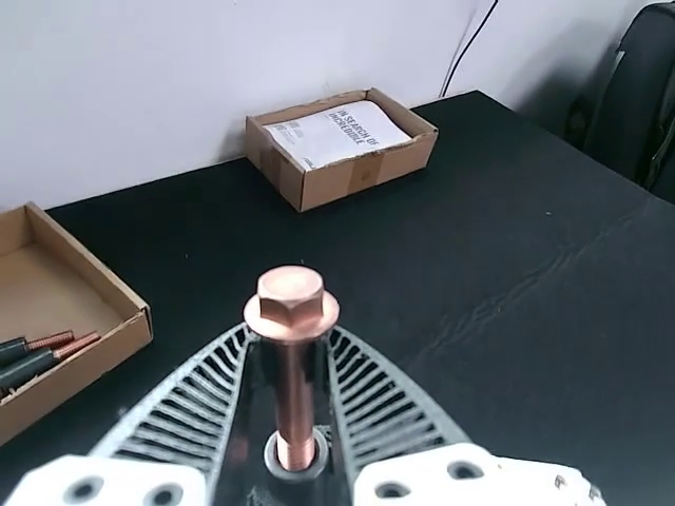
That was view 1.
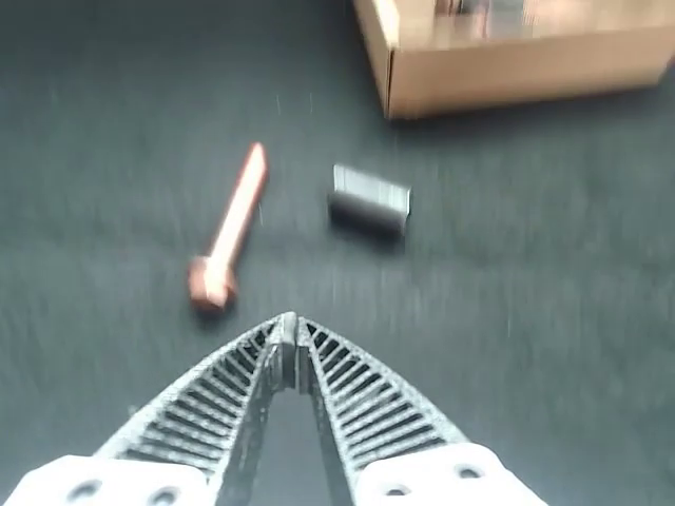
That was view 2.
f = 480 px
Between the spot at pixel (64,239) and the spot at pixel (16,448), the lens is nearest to the spot at pixel (16,448).
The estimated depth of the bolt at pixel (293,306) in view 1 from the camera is 0.112 metres.
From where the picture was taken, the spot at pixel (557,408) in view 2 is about 0.177 metres away.
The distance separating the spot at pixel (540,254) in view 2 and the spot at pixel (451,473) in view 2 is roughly 0.151 metres.
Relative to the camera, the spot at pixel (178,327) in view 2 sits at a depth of 0.190 metres.
